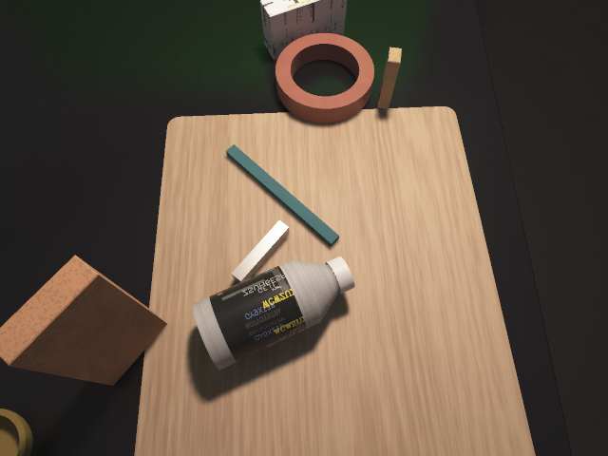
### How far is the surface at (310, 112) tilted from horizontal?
90 degrees.

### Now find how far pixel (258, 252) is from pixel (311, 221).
60 mm.

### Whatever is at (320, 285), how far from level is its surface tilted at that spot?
36 degrees.

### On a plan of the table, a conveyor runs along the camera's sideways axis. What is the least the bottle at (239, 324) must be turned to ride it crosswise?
65 degrees.

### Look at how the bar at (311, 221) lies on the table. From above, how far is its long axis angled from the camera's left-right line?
44 degrees.

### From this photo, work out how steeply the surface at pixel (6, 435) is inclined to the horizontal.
0 degrees.

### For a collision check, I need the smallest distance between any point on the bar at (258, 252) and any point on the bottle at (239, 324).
9 mm.

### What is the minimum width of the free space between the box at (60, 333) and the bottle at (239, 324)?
31 mm.

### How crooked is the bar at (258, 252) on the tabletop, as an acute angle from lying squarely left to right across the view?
52 degrees.

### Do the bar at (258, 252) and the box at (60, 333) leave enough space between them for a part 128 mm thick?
No.

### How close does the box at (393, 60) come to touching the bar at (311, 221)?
147 mm.

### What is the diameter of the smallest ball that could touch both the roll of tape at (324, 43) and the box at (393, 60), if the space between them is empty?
10 mm.

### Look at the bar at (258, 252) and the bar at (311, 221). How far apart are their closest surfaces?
18 mm.

